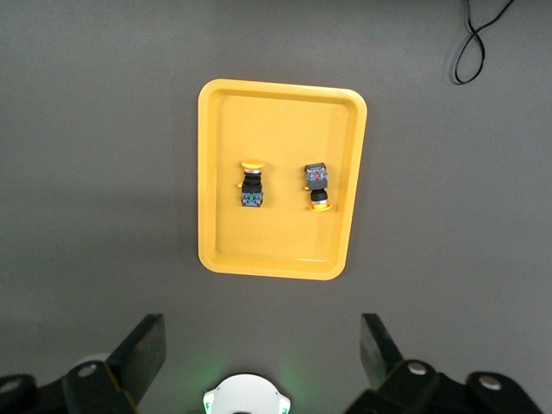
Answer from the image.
### How far is it from pixel x=170, y=118 over to pixel x=354, y=343 in cm?
Approximately 56.4cm.

### What's the spatial distance between pixel x=537, y=394 and pixel x=236, y=265 in cm?
Approximately 71.1cm.

### how far away is pixel x=244, y=228 from the camera in this shot
Give it in cm.
Approximately 61.5cm.

### Of the two, pixel x=537, y=394 and pixel x=236, y=265, which one is farther back?
Pixel x=537, y=394.

### From where this photo was taken, how far away is pixel x=354, y=343 in cm?
Approximately 68.8cm.

